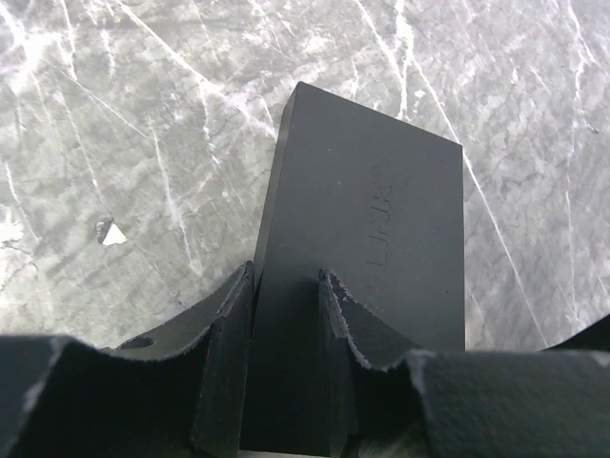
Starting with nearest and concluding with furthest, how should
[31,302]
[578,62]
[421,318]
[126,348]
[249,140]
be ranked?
[126,348], [31,302], [421,318], [249,140], [578,62]

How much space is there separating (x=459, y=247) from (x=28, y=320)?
0.188m

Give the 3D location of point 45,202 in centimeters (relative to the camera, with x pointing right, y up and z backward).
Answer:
(-10.4, 1.1, -14.8)

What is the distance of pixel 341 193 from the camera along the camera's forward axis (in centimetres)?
17.1

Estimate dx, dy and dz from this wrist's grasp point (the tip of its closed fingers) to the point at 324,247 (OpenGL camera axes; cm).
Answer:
(1.5, 1.1, -1.0)

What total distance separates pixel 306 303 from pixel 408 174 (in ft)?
0.283

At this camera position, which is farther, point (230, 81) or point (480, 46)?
point (480, 46)

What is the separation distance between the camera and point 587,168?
0.289m

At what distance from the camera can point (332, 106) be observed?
0.609ft

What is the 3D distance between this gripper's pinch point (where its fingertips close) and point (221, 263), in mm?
35

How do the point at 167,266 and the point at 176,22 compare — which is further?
the point at 176,22

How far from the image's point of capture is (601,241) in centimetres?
26.8

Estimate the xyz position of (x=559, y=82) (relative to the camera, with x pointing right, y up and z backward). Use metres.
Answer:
(0.216, 0.126, -0.311)

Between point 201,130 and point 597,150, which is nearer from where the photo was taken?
point 201,130

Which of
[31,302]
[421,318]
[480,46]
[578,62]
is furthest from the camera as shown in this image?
[578,62]

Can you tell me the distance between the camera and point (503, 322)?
0.213 metres

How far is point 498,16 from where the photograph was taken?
0.308 m

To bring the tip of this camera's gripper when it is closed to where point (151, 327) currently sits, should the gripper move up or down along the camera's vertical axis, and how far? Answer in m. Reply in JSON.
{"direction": "down", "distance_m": 0.021}

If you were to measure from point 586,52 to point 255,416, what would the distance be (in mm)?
420

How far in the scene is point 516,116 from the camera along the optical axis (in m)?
0.276

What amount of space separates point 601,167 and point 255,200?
289 mm

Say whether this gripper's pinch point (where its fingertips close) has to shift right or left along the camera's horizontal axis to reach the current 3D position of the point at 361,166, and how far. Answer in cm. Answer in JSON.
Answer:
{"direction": "right", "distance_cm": 3.4}

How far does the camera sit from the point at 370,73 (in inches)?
9.20

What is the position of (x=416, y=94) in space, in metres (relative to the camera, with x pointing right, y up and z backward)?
(0.074, 0.089, -0.243)

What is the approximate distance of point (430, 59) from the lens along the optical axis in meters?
0.259

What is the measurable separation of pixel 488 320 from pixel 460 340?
0.162ft

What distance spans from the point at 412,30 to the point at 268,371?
248mm
